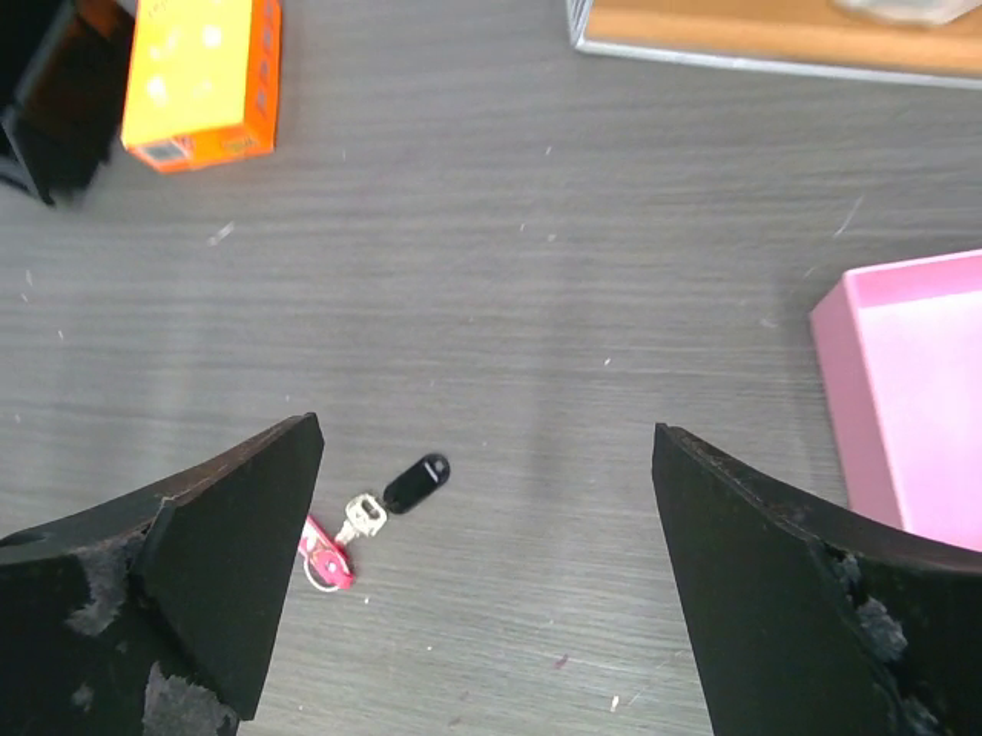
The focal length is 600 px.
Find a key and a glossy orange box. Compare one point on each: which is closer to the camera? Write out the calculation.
Key: at (365, 514), depth ≈ 38.5 cm
Glossy orange box: at (203, 92), depth ≈ 43.4 cm
Compare the depths: 38.5 < 43.4
Answer: key
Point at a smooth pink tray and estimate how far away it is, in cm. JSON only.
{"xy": [898, 328], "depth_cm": 32.9}
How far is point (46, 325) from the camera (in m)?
0.48
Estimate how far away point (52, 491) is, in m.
0.45
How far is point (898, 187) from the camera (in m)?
0.35
